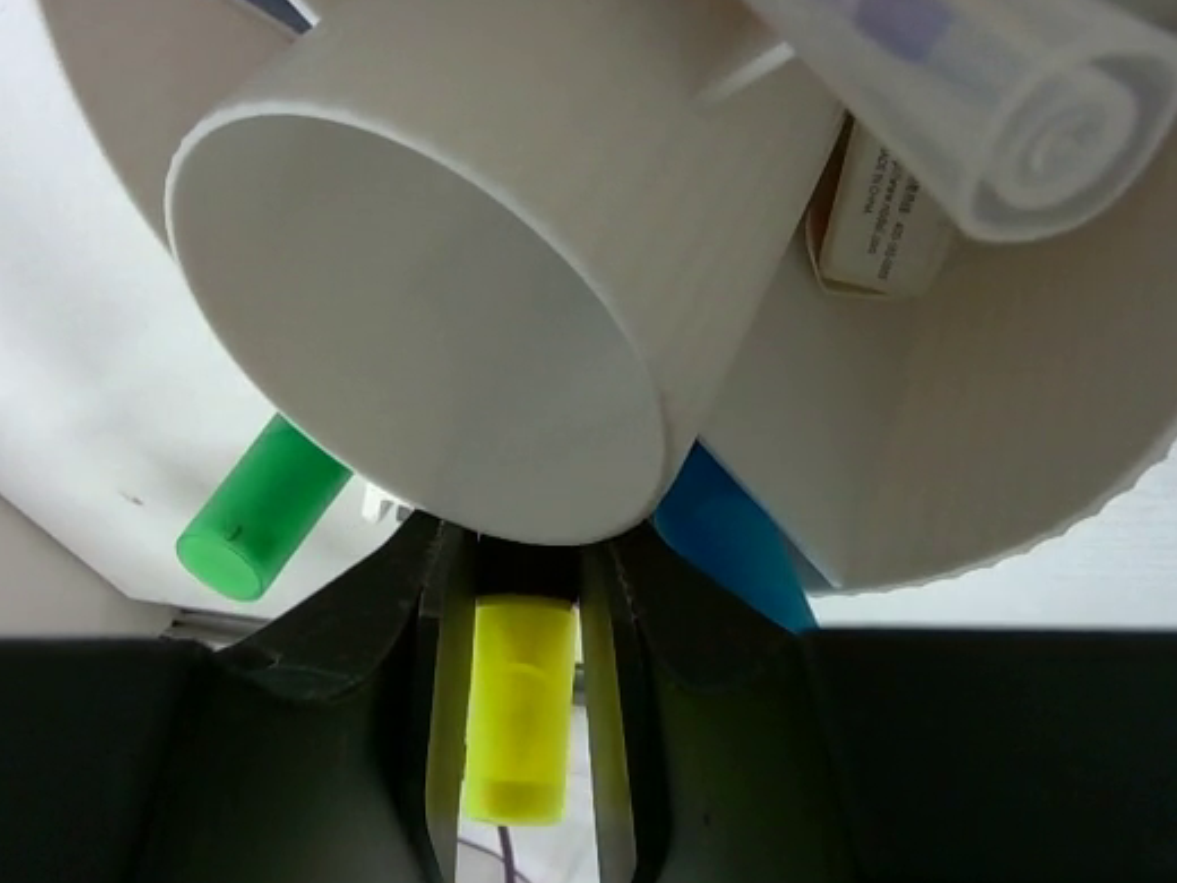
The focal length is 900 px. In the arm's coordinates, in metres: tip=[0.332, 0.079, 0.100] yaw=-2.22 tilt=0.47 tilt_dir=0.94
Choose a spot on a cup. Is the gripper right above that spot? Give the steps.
Cup: pixel (390, 243)
Where the gripper would land: (718, 175)
Error right in the image: about -0.021 m
Error up in the image: about 0.046 m (measured parallel to the ground, though from here the point appears below the landing spot)
Image right, in the arm's axes = (cos(yaw), sin(yaw)) = (cos(-2.22), sin(-2.22)) = (-0.605, -0.797)
Image up, in the arm's axes = (-sin(yaw), cos(yaw)) = (0.797, -0.605)
Move = error right * image right + error up * image up = -0.021 * (-0.605, -0.797) + 0.046 * (0.797, -0.605) = (0.049, -0.011) m
Target = tip + move = (0.332, 0.079) + (0.049, -0.011) = (0.381, 0.068) m
Length of the move = sqrt(0.049^2 + (-0.011)^2) = 0.050 m
Lined up (within 0.02 m)? 0.050 >= 0.02, so no
